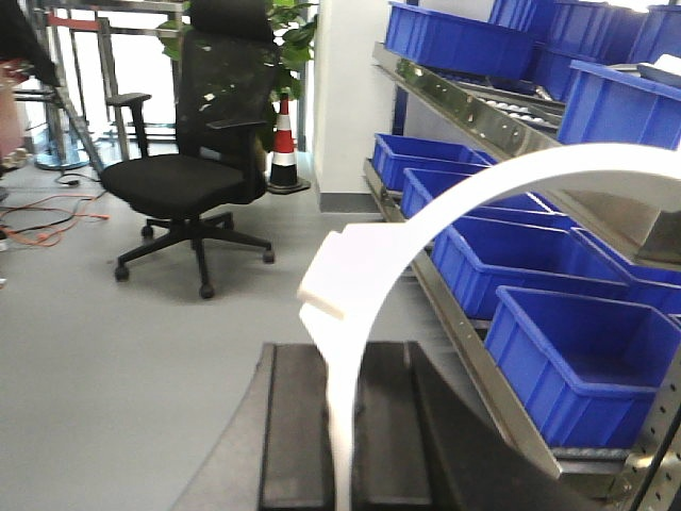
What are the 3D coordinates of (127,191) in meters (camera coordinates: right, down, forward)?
(-0.784, -0.176, 1.966)

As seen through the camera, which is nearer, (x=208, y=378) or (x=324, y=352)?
(x=324, y=352)

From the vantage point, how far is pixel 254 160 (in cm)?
211.1

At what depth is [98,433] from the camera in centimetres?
145.7

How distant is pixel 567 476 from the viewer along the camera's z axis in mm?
975

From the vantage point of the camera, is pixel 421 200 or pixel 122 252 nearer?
pixel 421 200

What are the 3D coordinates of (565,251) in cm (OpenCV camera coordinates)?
(70.8, 4.1, 166.6)

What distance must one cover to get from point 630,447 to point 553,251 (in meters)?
0.780

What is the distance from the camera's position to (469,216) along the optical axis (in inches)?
64.97

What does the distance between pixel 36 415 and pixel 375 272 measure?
171.1 centimetres

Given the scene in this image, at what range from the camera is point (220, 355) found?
178.0cm

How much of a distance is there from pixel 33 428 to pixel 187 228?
39.22 inches

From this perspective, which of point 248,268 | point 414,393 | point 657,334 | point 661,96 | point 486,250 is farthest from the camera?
point 248,268

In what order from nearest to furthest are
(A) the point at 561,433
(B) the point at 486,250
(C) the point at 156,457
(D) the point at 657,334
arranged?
(A) the point at 561,433 < (D) the point at 657,334 < (C) the point at 156,457 < (B) the point at 486,250

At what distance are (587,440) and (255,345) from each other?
3.647 ft

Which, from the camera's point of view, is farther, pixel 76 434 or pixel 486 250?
pixel 486 250

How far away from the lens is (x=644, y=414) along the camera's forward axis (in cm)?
99.0

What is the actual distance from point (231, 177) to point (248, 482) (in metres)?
2.099

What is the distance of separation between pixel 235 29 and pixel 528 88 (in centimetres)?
115.4

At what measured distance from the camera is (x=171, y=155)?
2296mm

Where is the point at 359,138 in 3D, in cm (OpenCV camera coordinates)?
(9.9, -50.4, 266.6)

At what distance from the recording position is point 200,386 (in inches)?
64.61

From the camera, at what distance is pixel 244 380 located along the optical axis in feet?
5.482
